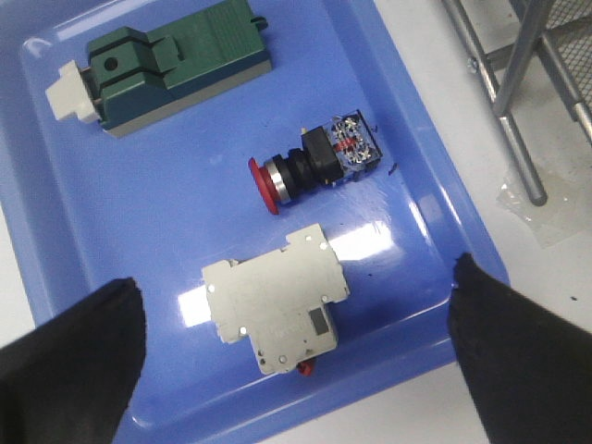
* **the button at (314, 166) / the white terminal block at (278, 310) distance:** 8 centimeters.
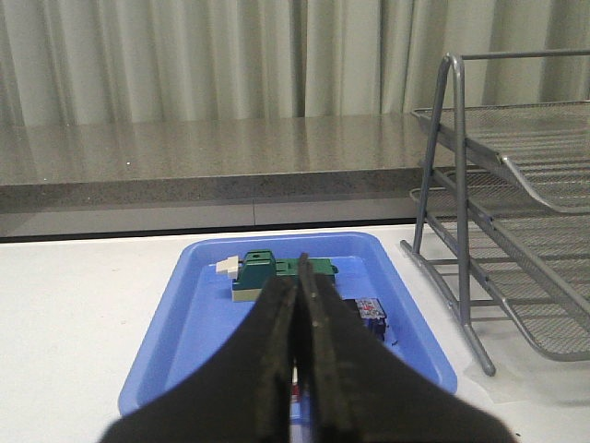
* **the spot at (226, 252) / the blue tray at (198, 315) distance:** 13 centimeters.
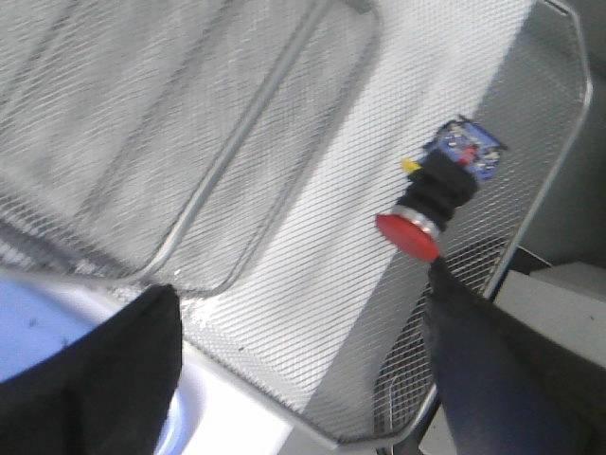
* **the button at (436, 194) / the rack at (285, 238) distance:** 14 centimeters.
